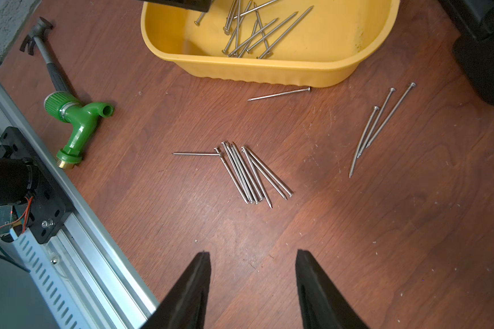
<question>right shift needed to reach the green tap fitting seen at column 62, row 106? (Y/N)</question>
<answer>N.</answer>
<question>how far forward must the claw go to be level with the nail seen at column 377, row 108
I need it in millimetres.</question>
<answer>135 millimetres.</answer>
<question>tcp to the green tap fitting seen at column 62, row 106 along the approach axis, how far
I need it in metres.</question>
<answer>0.208 metres.</answer>
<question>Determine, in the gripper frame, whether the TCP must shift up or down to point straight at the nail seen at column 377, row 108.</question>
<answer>Up.</answer>
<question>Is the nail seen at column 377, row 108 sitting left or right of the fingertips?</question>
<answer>Right.</answer>
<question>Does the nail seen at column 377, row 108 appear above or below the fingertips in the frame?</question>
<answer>Above.</answer>
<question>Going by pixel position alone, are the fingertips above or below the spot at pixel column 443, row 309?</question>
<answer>Above.</answer>
